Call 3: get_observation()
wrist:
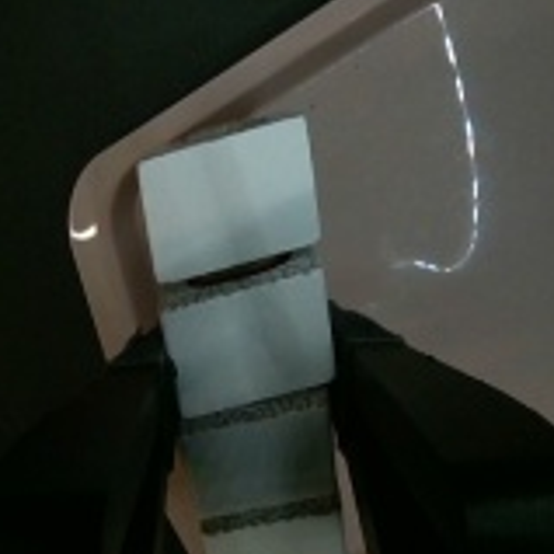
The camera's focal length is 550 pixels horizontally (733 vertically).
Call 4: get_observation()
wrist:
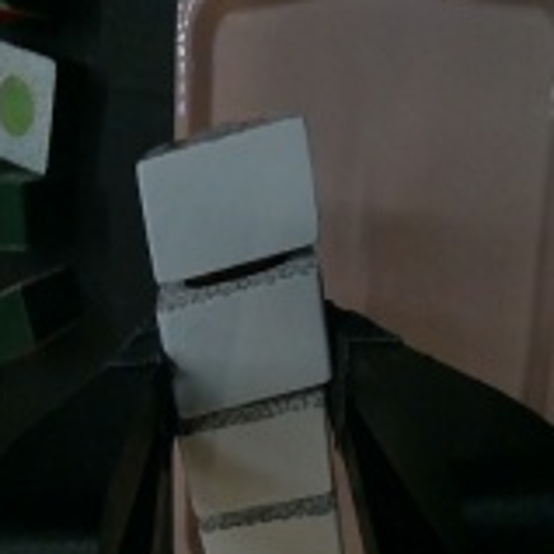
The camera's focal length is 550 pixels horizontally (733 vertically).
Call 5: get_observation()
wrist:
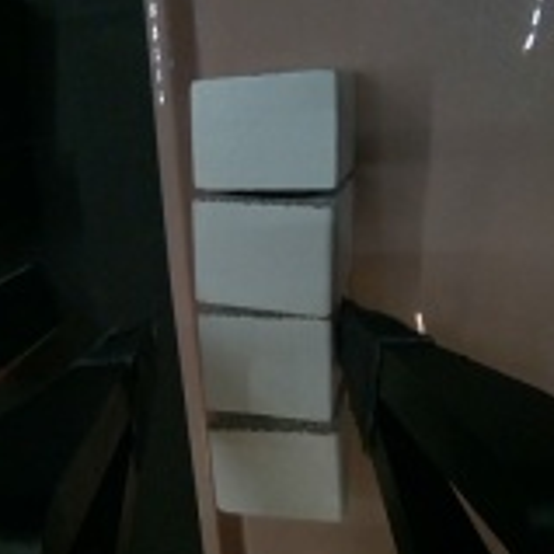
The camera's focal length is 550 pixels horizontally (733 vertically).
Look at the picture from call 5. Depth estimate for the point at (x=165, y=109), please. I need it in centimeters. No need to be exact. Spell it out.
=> eighteen centimetres
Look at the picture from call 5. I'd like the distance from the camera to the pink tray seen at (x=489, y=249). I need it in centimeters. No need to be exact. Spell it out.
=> seventeen centimetres
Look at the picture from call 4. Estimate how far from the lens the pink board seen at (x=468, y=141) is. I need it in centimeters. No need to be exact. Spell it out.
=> twenty-one centimetres
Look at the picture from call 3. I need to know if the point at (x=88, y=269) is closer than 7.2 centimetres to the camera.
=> no
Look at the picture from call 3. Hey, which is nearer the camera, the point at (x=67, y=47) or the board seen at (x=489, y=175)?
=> the point at (x=67, y=47)
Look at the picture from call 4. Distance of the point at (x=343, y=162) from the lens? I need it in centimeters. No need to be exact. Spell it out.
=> twenty-two centimetres
